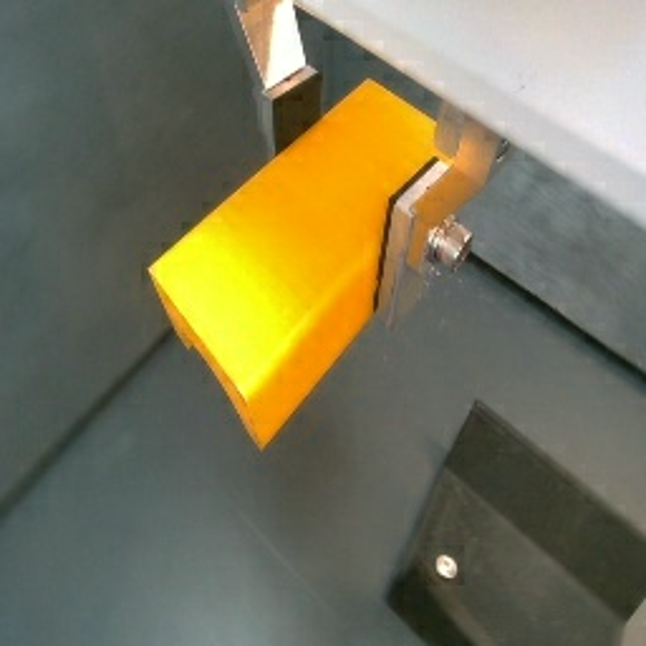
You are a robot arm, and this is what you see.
- how far the spot at (432, 344) from the spot at (23, 581)
Report lengths in meters. Format: JSON
- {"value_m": 0.298}
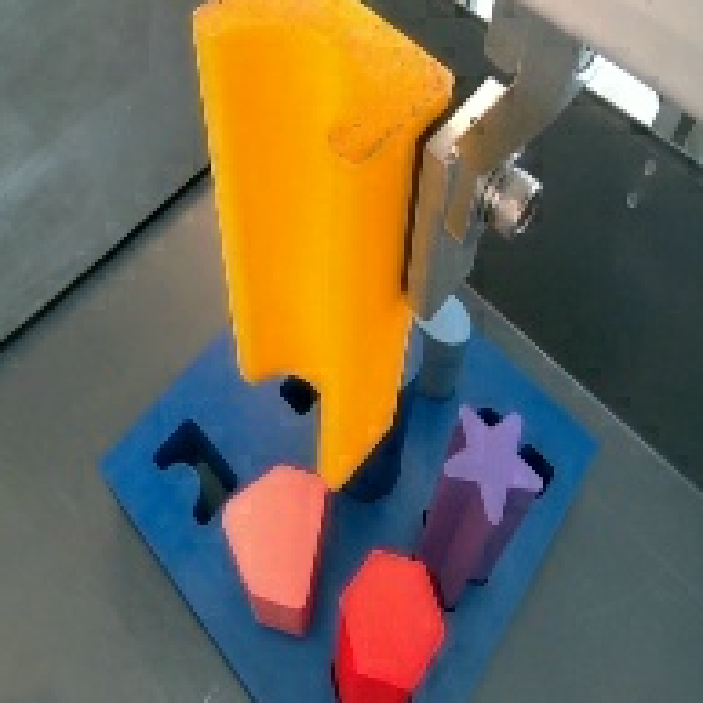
- how far the spot at (96, 613) from the spot at (406, 92)
Report lengths in meters. Format: JSON
- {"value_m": 0.350}
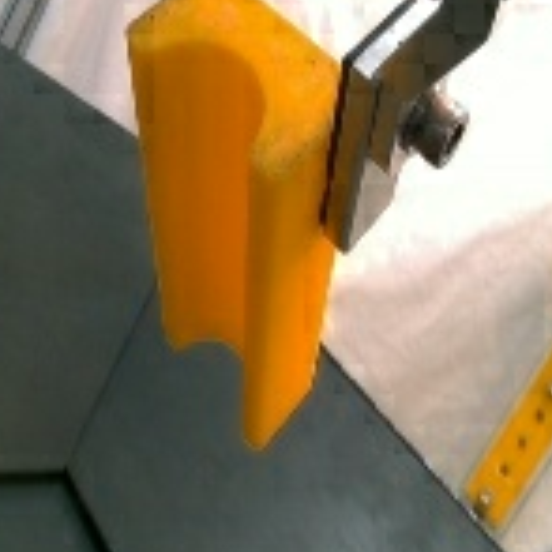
- how far the spot at (276, 110) from the spot at (103, 362)
Report lengths in meters. Format: JSON
- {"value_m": 0.346}
